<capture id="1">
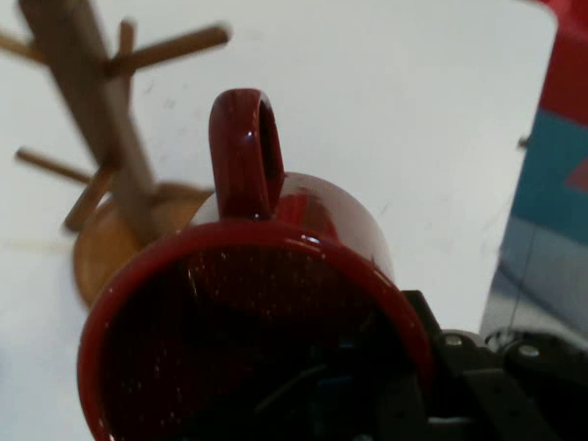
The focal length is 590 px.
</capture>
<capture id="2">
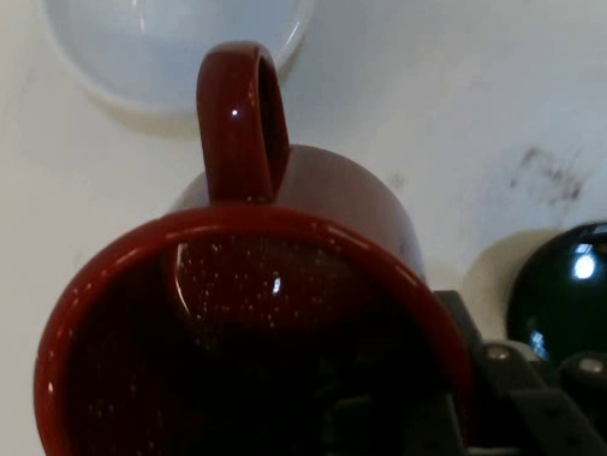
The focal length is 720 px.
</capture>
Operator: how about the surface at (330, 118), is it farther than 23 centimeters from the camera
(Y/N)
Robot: Y
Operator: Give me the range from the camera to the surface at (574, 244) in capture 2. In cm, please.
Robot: 38.0
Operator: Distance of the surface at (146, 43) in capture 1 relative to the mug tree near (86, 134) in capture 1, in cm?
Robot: 35.5
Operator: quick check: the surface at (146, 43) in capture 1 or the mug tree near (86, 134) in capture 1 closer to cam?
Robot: mug tree near (86, 134) in capture 1
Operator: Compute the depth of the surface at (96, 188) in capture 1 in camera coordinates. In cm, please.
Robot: 30.1
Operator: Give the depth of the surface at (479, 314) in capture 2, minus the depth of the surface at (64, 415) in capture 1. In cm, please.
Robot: -6.3
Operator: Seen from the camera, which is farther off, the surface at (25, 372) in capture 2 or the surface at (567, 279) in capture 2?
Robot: surface at (25, 372) in capture 2
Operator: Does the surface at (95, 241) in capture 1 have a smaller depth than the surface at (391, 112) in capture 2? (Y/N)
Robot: N
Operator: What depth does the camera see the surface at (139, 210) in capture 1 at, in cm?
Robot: 37.6
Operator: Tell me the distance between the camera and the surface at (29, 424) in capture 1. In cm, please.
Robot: 45.6
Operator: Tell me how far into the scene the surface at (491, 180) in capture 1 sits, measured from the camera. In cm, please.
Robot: 56.0
